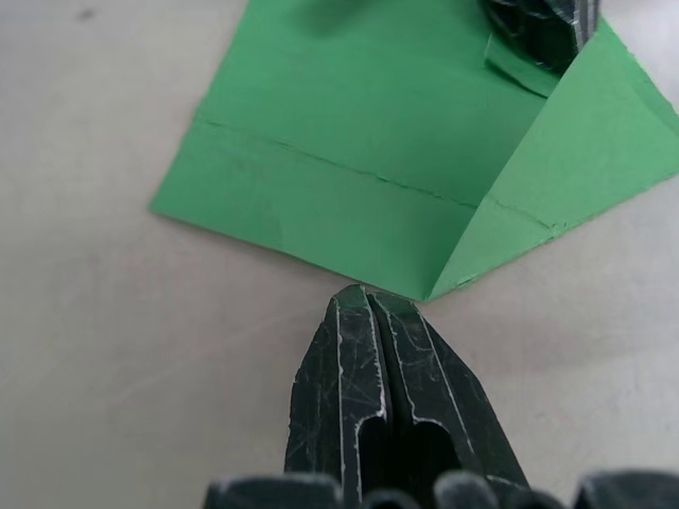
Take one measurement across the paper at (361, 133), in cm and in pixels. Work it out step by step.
Actual size ~ 13.9 cm
Edges: (202, 103), (644, 188)
Apparent size = sqrt((644 - 202)**2 + (188 - 103)**2) = 450 px
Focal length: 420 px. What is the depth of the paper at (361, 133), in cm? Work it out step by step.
Distance from the camera = focal length * actual size / apparent size = 420 * 13.9 / 450 = 13.0 cm
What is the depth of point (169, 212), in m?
0.12
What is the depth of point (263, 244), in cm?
11.6
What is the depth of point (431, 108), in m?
0.13
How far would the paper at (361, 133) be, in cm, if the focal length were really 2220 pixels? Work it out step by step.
Distance from the camera = focal length * actual size / apparent size = 2220 * 13.9 / 450 = 68.6 cm
